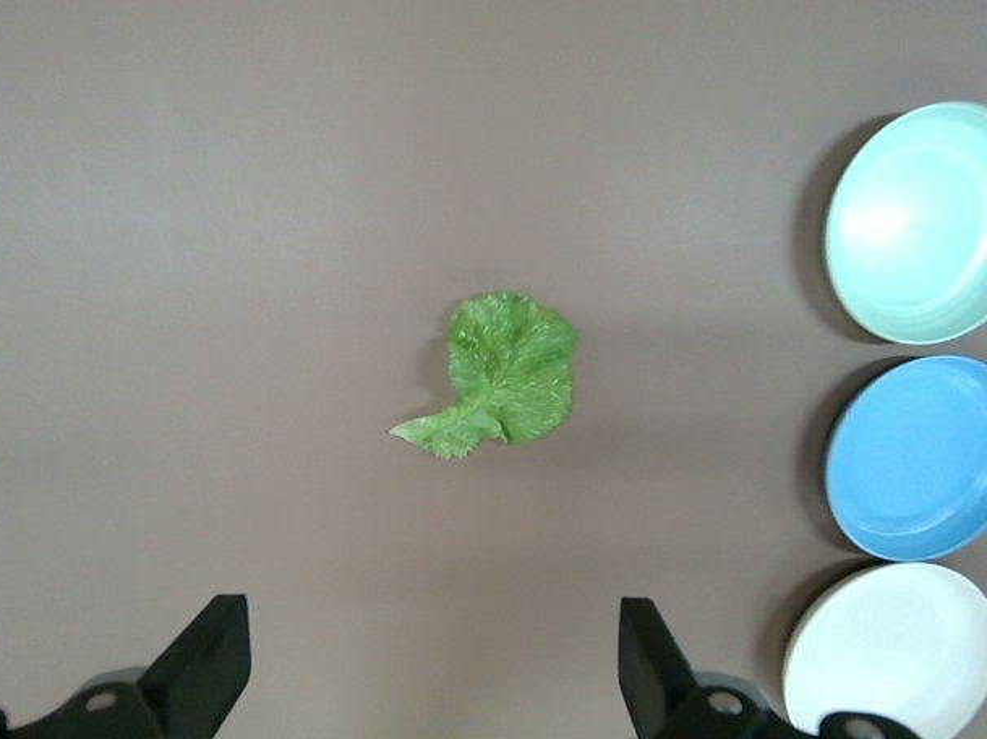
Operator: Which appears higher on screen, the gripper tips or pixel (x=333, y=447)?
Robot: pixel (x=333, y=447)
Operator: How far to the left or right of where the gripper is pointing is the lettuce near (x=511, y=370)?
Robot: right by 41 mm
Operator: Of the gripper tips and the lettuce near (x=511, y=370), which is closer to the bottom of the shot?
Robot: the gripper tips
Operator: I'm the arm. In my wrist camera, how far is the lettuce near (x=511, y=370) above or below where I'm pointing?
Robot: up by 52 mm
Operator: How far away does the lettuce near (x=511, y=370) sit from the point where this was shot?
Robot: 525 mm
